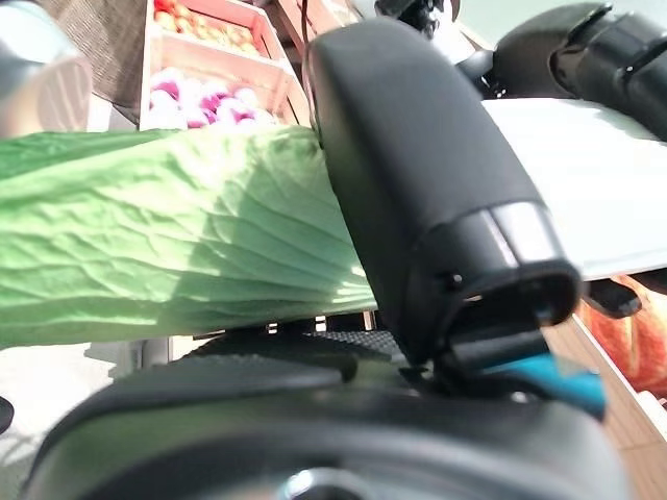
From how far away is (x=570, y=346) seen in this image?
1.164ft

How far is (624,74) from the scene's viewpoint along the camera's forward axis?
119 millimetres

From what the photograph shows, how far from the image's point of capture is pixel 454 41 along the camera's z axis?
8.13 inches

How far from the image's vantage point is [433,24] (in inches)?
7.86

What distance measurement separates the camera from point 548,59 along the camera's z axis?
0.153 meters

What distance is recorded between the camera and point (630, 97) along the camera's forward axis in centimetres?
11.9

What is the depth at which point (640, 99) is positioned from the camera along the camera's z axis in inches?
4.57

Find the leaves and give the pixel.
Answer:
(156, 241)

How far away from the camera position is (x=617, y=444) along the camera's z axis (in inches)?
12.22
